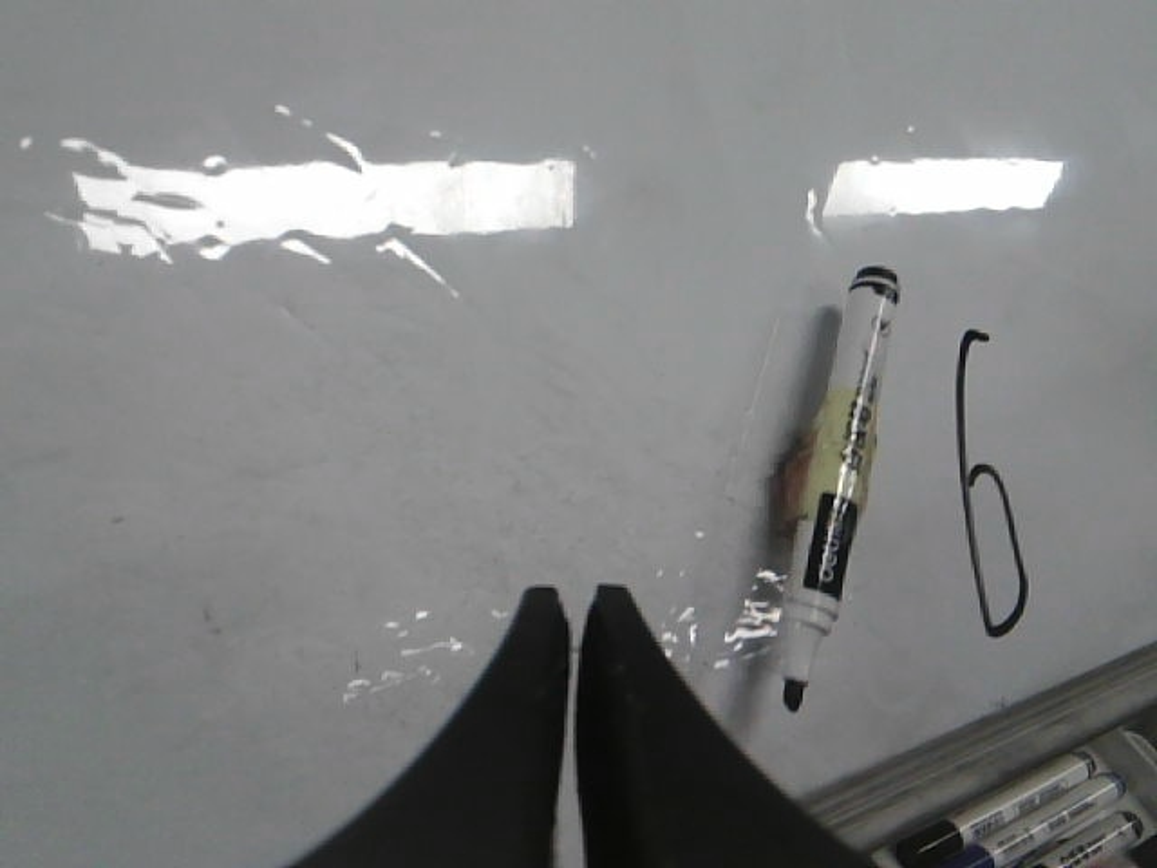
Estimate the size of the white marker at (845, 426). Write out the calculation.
Real size: about 14.2 cm
Edge pixels: (797, 707), (873, 268)
Size in the image = sqrt((873 - 797)^2 + (707 - 268)^2) = 446 px
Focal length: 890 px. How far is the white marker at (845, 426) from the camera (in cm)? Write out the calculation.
Depth = focal length * real size / size in the image = 890 * 14.2 / 446 = 28.3 cm
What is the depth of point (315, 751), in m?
0.21
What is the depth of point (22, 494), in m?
0.19
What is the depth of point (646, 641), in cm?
9.6
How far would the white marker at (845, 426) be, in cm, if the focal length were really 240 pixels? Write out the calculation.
Depth = focal length * real size / size in the image = 240 * 14.2 / 446 = 7.6 cm
